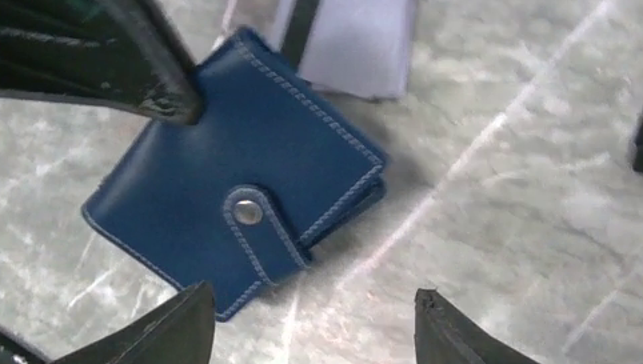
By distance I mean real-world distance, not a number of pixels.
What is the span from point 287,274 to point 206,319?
8.6 cm

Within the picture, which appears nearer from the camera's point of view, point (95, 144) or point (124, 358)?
point (124, 358)

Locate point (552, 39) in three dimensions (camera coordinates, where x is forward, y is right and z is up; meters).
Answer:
(0.223, 0.088, 0.054)

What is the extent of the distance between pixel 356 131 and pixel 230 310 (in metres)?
0.093

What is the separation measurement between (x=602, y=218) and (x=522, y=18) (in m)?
0.082

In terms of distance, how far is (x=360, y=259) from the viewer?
9.68 inches

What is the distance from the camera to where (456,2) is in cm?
23.8

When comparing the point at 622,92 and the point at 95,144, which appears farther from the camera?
the point at 95,144

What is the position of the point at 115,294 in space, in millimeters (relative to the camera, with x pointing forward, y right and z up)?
(295, -106, -58)

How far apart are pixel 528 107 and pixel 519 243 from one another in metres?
0.053

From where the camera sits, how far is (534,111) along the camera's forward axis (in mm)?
223

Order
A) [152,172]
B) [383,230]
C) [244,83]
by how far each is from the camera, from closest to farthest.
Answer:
[244,83] → [152,172] → [383,230]

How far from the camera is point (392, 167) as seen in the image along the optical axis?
24.3cm

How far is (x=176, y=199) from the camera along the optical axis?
224 mm

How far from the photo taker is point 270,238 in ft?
0.719

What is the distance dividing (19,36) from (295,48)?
11.0cm

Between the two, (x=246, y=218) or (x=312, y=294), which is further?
(x=312, y=294)

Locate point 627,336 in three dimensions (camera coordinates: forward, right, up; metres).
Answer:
(0.205, 0.112, -0.056)

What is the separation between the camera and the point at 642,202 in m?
0.207

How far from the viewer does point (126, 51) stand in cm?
18.6

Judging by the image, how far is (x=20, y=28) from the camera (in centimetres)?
17.4

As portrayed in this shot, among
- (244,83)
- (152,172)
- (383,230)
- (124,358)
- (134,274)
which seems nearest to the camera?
(124,358)

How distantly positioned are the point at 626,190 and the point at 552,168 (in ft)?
0.088
